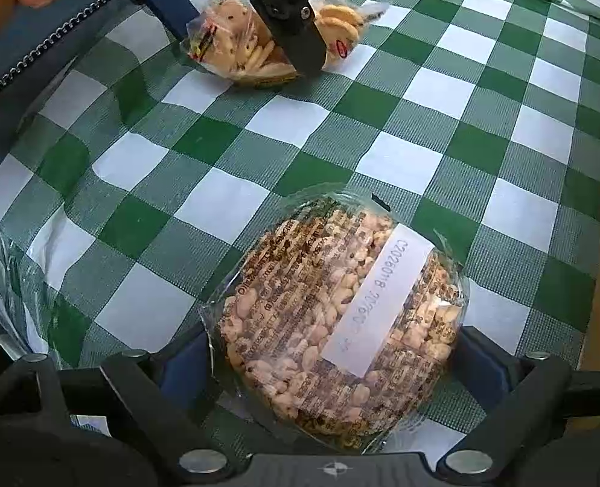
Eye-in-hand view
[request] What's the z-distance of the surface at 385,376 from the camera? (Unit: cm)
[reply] approximately 11.1 cm
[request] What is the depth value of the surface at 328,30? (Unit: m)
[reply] approximately 0.191 m
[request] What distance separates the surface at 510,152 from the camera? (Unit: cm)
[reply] approximately 20.4 cm
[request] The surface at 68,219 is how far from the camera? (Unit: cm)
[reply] approximately 19.7 cm
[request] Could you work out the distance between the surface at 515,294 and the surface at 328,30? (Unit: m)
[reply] approximately 0.142 m
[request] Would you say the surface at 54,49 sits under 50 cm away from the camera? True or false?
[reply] true
